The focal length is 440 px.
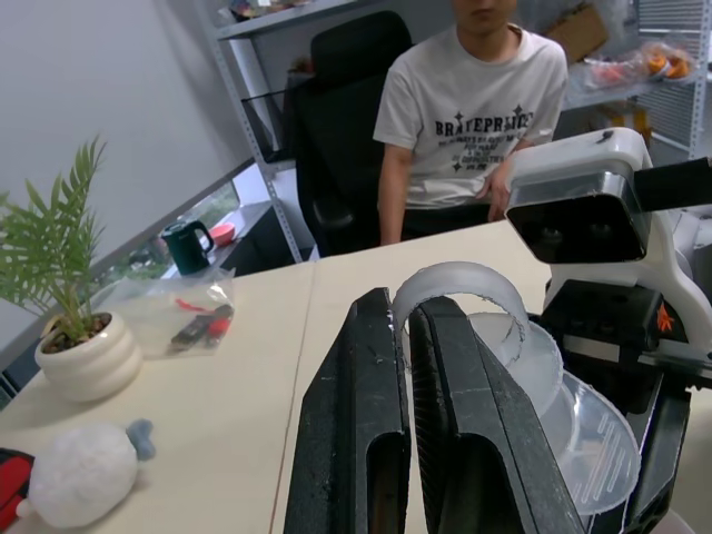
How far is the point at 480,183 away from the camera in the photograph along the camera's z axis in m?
1.13

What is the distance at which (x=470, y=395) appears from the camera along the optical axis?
6.7cm

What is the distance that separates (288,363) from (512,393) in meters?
0.45

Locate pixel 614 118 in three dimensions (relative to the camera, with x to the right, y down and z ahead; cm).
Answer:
(96.8, -55.9, 161.5)

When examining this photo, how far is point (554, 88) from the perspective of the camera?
1.07 meters

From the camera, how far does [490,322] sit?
10.9cm

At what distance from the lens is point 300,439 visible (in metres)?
0.06

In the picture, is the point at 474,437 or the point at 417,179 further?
the point at 417,179

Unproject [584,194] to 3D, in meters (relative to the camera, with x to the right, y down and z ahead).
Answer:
(0.074, -0.024, 0.141)

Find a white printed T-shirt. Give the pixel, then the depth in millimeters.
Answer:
(473, 111), 1067 millimeters

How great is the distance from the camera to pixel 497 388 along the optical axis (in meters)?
0.07

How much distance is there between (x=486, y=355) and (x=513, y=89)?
1130 mm

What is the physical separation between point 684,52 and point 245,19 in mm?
1358

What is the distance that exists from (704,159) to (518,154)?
0.06 m

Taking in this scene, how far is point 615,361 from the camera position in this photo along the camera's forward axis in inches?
5.94

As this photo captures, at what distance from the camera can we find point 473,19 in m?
0.94

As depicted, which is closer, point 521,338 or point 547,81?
point 521,338

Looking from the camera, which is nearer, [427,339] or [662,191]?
[427,339]

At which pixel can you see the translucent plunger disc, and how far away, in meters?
(543, 365), 0.102 meters
